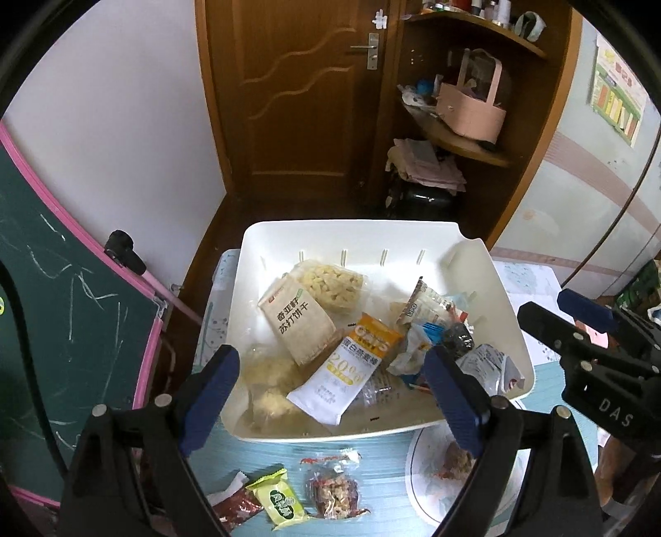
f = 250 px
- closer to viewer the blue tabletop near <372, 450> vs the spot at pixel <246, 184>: The blue tabletop near <372, 450>.
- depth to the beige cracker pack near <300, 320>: 275 millimetres.
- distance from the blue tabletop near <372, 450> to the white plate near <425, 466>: 69 millimetres.
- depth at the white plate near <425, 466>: 216 millimetres.
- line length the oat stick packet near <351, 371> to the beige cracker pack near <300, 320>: 84 millimetres.
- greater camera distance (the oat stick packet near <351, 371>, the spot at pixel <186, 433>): The oat stick packet near <351, 371>.
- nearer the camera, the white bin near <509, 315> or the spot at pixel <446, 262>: The white bin near <509, 315>.
